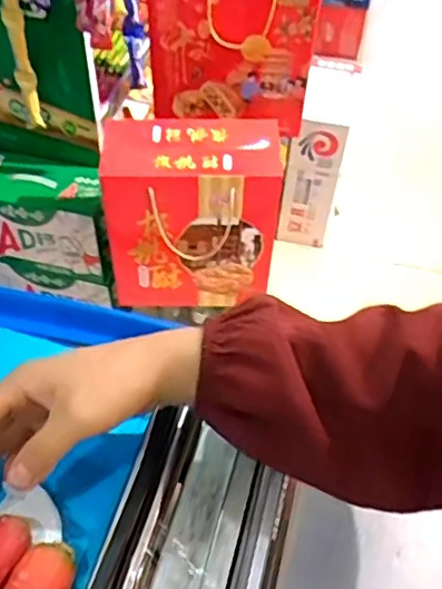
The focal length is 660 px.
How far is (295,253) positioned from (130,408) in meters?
1.591

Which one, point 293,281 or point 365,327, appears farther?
point 293,281

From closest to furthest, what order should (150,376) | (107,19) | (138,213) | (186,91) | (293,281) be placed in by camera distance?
(150,376), (107,19), (138,213), (186,91), (293,281)

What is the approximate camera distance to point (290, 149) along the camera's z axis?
64.42 inches

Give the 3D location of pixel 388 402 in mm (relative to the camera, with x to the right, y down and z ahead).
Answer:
(94, 61, 373)

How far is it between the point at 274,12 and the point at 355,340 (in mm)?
969

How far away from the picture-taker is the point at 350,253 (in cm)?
202.5

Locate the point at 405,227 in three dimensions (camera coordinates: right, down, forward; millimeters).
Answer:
(584, -210, 2109)

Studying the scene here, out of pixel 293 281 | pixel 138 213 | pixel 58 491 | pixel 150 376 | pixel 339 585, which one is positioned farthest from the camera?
pixel 293 281

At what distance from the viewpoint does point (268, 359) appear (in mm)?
375

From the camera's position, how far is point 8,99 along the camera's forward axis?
1349 millimetres

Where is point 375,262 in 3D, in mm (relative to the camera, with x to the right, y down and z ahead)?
(476, -99, 2046)

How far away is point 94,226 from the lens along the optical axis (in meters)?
1.386

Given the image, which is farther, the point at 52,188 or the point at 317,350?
the point at 52,188

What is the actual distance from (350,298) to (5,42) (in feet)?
4.138

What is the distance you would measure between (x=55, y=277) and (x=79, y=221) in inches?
9.50

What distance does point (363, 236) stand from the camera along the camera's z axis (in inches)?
81.70

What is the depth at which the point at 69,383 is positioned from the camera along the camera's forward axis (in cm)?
36.2

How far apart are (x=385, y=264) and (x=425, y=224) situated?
0.262m

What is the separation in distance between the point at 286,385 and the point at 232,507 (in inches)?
4.02

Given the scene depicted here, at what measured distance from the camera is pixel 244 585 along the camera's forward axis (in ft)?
1.308

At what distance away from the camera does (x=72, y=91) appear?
1.348 meters

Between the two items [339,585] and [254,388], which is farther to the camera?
[339,585]
